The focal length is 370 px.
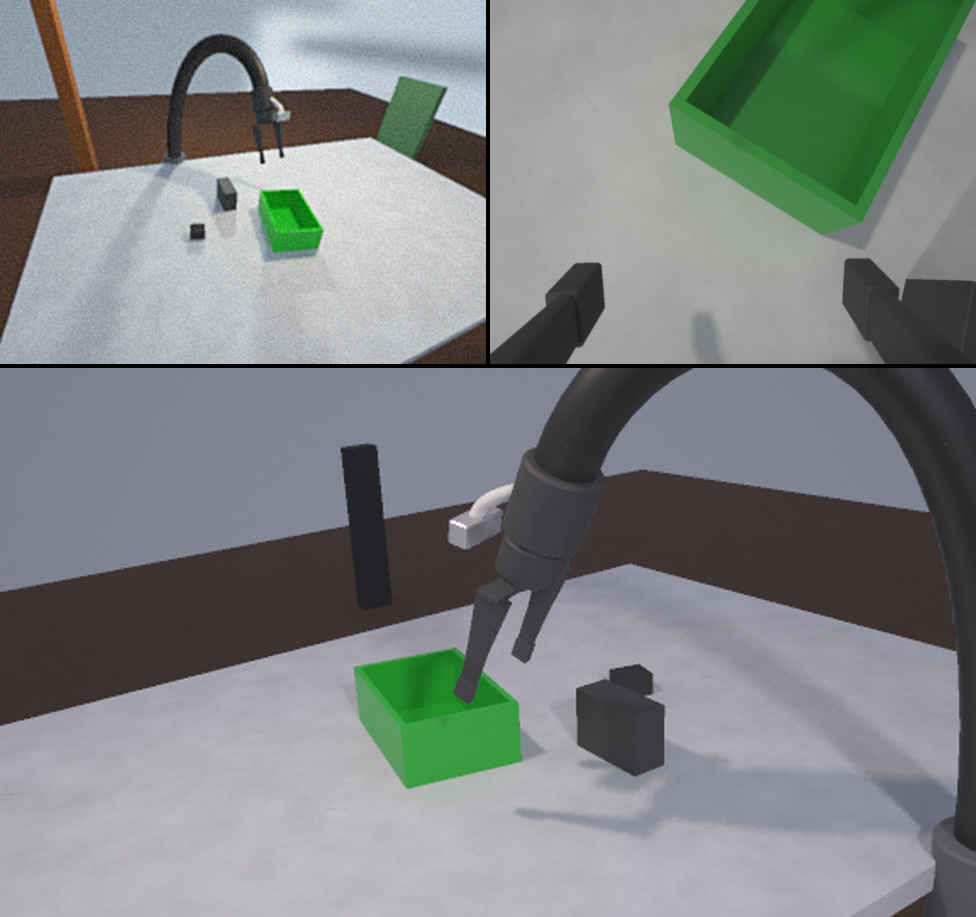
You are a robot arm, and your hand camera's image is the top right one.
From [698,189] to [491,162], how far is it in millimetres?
154

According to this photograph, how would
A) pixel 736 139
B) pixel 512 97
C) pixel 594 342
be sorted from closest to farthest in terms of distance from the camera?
pixel 736 139 → pixel 594 342 → pixel 512 97

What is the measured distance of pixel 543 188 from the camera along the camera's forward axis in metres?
0.271

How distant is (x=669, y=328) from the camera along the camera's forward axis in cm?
25.6

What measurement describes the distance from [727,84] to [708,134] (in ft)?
0.292

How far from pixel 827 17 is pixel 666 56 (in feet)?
0.485

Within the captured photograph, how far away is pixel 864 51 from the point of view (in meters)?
0.323

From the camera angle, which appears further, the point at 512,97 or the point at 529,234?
the point at 512,97

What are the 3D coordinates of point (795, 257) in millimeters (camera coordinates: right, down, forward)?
(47, 57, 276)

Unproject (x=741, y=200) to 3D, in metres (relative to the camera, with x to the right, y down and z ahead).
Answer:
(0.006, 0.014, 0.283)

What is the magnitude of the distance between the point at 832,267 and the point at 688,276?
10.9cm

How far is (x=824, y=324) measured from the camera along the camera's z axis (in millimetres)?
267

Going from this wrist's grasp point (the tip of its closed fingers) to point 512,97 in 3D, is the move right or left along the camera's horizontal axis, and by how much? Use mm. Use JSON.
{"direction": "left", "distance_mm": 169}

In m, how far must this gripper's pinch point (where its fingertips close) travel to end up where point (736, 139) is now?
0.106

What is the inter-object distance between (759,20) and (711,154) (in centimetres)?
10.9

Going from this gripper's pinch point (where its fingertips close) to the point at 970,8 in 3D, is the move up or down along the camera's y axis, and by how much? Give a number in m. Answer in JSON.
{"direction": "up", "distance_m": 0.159}

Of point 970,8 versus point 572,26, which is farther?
point 572,26

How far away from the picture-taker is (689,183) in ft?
0.926

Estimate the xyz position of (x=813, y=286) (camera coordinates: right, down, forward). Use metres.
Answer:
(0.060, 0.078, 0.273)

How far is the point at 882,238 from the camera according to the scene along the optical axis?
0.940 ft

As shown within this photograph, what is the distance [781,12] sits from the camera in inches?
12.77

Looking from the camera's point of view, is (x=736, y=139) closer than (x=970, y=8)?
Yes

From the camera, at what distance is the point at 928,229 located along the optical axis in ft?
0.957

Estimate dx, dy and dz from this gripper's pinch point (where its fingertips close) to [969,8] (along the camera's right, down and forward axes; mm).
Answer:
(170, -159, 126)

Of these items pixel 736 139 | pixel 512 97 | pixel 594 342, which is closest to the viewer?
pixel 736 139

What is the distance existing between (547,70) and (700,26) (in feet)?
0.430

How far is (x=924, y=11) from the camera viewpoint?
29.5 centimetres
